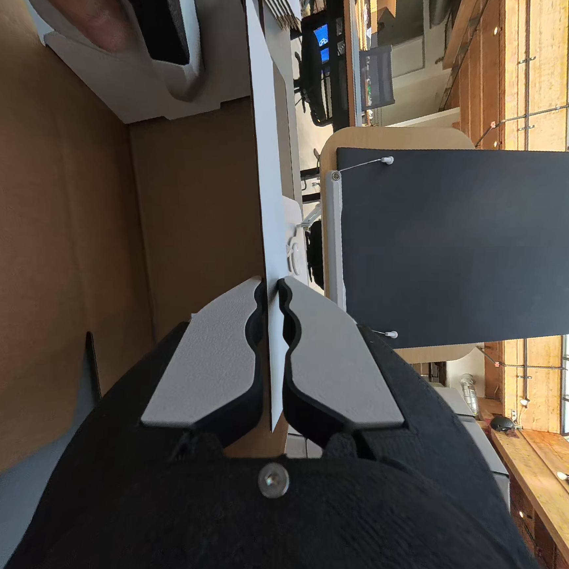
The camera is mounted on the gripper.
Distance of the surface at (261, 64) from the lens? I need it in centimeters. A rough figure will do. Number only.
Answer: 13
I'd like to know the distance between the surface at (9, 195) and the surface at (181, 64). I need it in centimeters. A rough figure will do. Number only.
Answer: 10
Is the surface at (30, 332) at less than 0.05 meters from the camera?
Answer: no
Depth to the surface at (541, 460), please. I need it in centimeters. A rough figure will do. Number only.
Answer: 475
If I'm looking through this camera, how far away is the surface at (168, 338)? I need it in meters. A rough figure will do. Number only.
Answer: 0.09
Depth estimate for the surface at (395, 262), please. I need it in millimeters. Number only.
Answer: 390
